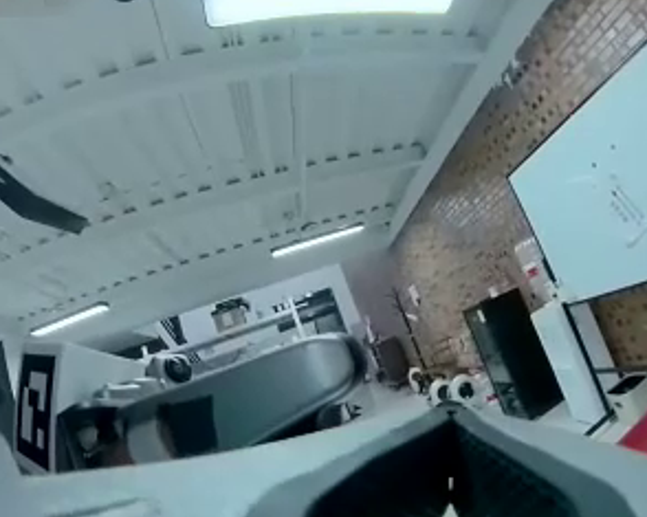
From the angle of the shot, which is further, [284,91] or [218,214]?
[218,214]

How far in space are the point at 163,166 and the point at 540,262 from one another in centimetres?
302.3

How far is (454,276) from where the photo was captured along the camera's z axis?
11.605 ft

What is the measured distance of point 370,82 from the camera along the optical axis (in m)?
2.51

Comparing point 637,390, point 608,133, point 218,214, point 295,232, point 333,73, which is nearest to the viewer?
point 608,133

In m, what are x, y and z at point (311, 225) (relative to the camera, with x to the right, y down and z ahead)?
(-0.176, -0.458, 4.803)

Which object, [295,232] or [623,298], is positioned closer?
[623,298]

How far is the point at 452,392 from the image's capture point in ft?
10.32

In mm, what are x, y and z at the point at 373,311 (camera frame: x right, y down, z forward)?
(841, 940, 5887)

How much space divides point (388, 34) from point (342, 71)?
1.476 ft

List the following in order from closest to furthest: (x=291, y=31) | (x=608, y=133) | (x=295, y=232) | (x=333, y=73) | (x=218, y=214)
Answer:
1. (x=608, y=133)
2. (x=291, y=31)
3. (x=333, y=73)
4. (x=218, y=214)
5. (x=295, y=232)

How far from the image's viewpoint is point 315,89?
8.143 feet

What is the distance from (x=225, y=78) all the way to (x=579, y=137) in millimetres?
2030

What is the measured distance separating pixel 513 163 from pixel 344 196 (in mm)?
2464

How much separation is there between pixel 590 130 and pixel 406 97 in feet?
6.25

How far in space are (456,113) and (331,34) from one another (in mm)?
1343

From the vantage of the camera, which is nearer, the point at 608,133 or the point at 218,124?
the point at 608,133

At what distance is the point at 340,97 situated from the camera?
2618 mm

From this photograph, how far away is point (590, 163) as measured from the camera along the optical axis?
117.1 centimetres

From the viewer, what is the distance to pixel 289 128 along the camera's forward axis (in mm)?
2868

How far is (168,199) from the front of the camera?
3323 mm

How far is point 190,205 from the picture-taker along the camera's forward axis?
3391mm

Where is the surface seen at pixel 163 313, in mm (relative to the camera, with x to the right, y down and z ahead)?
(-2445, 817, 5253)
